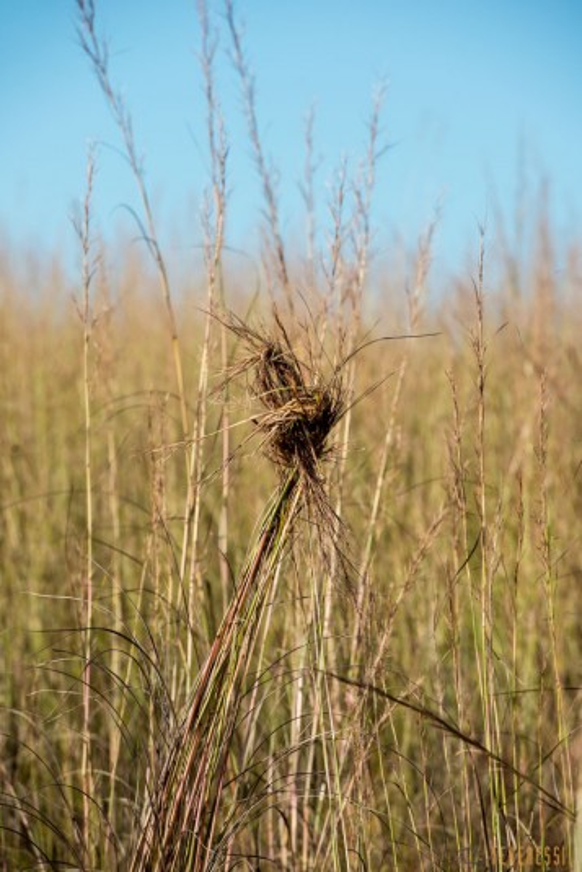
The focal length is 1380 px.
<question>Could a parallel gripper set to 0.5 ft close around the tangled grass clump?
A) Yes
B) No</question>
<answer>A) Yes</answer>
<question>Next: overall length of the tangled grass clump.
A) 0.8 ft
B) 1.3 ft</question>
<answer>A) 0.8 ft</answer>
